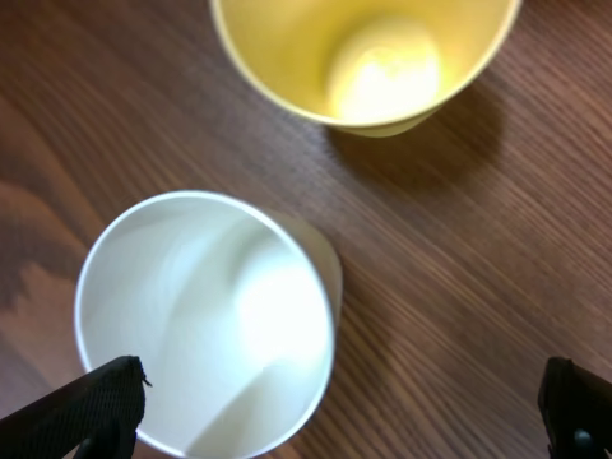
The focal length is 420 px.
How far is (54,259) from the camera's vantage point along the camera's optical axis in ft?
0.762

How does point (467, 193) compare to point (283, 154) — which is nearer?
point (467, 193)

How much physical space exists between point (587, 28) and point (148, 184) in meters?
0.212

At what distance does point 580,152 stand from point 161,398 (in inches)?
7.21

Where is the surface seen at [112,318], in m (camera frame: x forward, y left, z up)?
(0.131, 0.058, -0.027)

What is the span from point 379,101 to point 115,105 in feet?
0.437

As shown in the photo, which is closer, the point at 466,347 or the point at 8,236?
the point at 466,347

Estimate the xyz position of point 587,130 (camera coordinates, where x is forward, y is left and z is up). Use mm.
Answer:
(163, -119, 42)

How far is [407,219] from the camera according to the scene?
18.4 centimetres

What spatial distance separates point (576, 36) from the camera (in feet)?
0.532

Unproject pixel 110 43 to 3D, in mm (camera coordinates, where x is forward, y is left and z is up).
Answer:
(217, 98, 93)

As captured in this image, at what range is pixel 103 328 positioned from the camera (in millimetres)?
128

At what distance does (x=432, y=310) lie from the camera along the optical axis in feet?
0.601

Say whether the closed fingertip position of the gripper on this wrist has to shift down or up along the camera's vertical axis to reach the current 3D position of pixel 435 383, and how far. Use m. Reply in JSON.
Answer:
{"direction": "down", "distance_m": 0.037}

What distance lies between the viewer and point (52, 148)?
0.229 m

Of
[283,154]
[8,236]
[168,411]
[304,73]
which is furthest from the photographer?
[8,236]

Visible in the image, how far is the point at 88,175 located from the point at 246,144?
87 mm

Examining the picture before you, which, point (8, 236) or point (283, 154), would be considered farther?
point (8, 236)

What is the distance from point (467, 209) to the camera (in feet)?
0.581

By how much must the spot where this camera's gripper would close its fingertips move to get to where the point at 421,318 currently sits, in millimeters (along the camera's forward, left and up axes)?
(90, -44, -6)

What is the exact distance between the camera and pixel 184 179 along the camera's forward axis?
21.1 cm

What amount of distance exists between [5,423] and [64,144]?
0.631 feet

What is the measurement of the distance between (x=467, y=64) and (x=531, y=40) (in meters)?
0.077

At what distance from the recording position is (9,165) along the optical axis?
23.6 cm

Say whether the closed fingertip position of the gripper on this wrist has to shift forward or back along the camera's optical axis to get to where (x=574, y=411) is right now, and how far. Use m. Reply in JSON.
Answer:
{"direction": "back", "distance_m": 0.018}

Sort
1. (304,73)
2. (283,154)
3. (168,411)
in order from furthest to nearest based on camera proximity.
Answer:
(283,154) → (304,73) → (168,411)

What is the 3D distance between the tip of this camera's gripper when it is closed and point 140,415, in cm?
4.7
